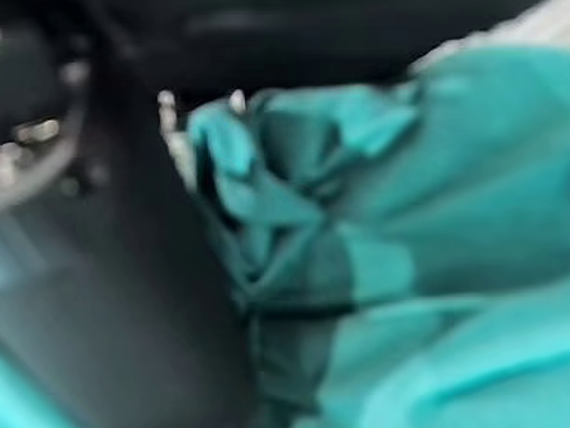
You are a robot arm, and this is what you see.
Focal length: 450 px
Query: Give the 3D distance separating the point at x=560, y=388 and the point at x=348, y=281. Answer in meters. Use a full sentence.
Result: The segment joining the point at x=560, y=388 and the point at x=348, y=281 has a length of 0.060 meters.
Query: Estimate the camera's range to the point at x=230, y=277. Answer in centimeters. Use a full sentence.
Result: Relative to the camera, the point at x=230, y=277 sits at a depth of 9.9 centimeters.
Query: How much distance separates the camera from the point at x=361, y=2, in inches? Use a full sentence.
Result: From the lens, the point at x=361, y=2 is about 3.0 inches away.
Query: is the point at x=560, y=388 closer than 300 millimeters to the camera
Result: yes
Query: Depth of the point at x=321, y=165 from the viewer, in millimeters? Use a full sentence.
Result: Seen from the camera, the point at x=321, y=165 lies at a depth of 112 millimeters.
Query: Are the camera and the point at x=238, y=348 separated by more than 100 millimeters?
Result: no
